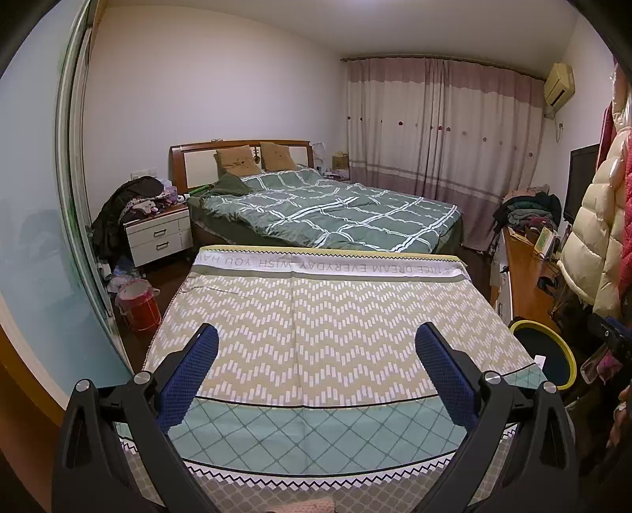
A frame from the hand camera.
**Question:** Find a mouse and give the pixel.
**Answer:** I don't see the mouse anywhere in the frame.

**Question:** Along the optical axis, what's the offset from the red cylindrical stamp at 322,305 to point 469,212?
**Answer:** This image doesn't seem to have a red cylindrical stamp in it.

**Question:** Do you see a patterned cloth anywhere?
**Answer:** Yes.

